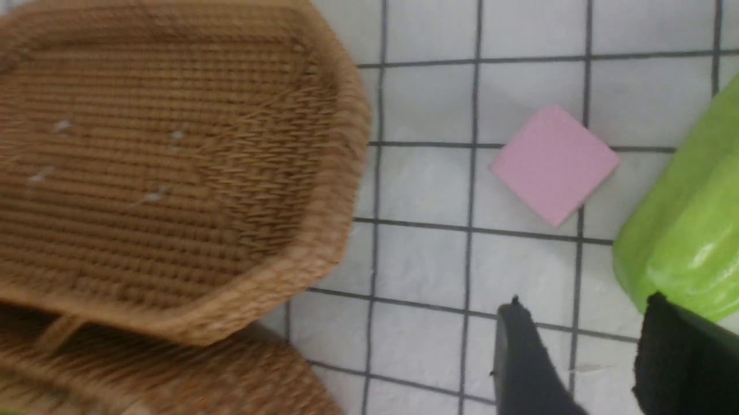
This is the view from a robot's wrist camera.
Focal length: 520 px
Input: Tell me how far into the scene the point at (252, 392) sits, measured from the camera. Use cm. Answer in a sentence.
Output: The point at (252, 392) sits 22.6 centimeters from the camera.
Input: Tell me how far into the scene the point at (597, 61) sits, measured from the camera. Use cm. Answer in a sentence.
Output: The point at (597, 61) sits 22.5 centimeters from the camera.
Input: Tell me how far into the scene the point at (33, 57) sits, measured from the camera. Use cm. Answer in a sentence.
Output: The point at (33, 57) sits 31.2 centimeters from the camera.
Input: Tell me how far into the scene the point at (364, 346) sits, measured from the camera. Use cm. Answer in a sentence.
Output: The point at (364, 346) sits 26.8 centimeters from the camera.
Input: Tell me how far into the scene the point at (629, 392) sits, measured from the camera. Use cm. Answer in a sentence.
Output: The point at (629, 392) sits 22.5 centimeters from the camera.
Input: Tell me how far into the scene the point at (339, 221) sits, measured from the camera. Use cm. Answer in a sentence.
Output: The point at (339, 221) sits 20.7 centimeters from the camera.
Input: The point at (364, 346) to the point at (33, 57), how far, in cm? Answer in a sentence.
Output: The segment joining the point at (364, 346) and the point at (33, 57) has a length of 26.0 centimeters.
